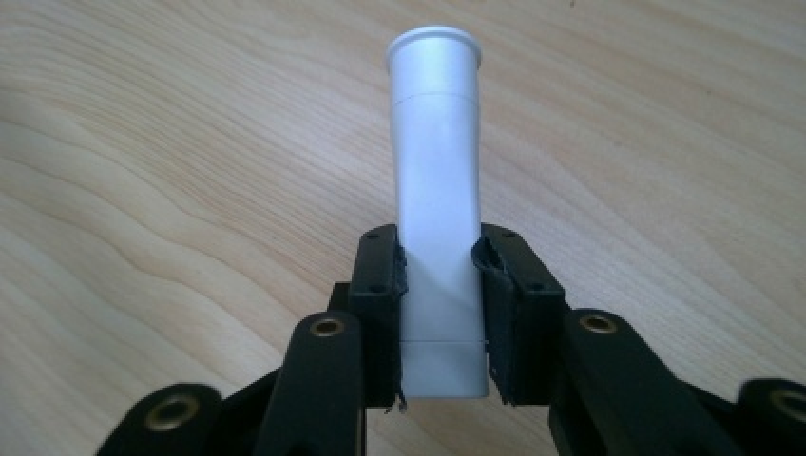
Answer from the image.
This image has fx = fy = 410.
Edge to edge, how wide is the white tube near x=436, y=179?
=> approx. 0.7 inches
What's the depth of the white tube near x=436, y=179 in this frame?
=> approx. 3.8 inches
